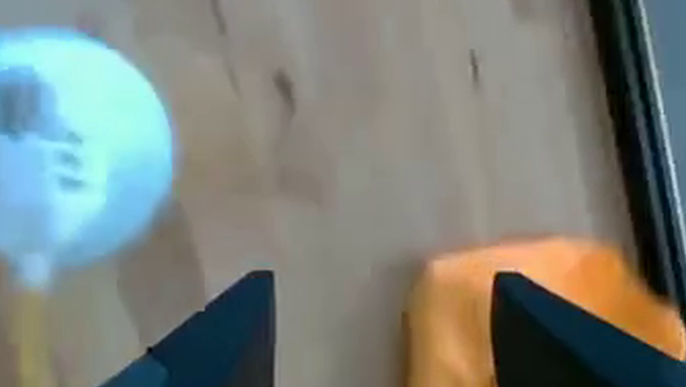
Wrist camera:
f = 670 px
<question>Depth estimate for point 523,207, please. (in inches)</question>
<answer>It's 16.4 in away.</answer>
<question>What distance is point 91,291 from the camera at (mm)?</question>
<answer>339 mm or so.</answer>
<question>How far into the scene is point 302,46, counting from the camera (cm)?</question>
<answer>The camera is 36.2 cm from point 302,46.</answer>
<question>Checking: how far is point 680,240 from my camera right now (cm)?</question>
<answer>I'd say 43.4 cm.</answer>
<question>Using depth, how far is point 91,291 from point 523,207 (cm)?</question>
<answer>Estimated: 25.6 cm.</answer>
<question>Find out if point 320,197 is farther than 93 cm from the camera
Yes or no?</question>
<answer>No</answer>
